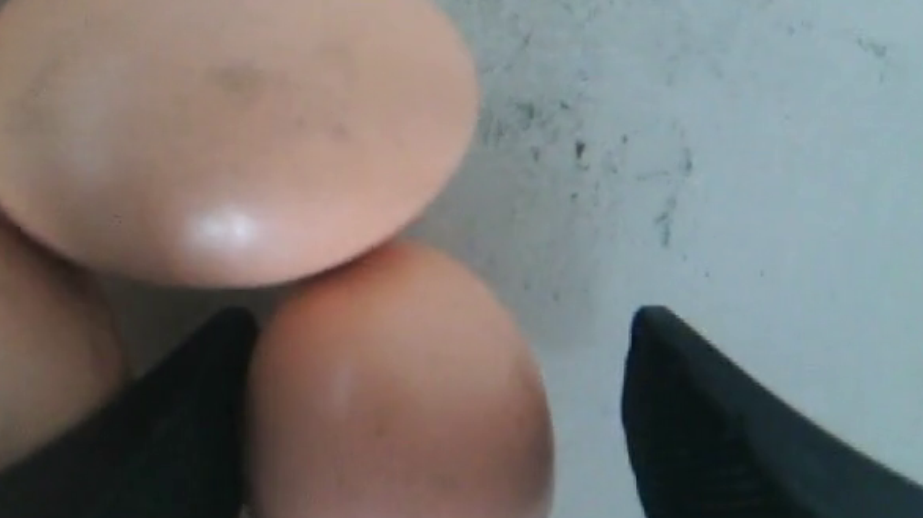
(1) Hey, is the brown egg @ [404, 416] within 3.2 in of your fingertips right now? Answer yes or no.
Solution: Yes.
